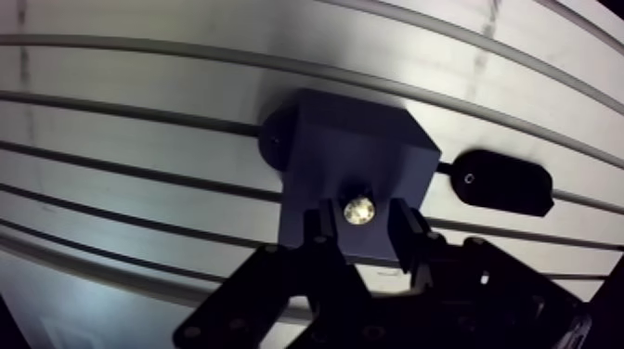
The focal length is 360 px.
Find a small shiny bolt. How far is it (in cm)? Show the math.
Position in the image: (358, 213)
Edge pixels: (346, 217), (373, 204)
Size in the image = √((373 - 346)² + (217 - 204)²) = 30 px
Actual size ≈ 1.6 cm
Distance = focal length · actual size / size in the image = 360 · 1.6 / 30 = 19.2 cm
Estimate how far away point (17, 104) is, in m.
0.230
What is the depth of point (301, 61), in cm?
22.6
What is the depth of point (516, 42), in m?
0.206
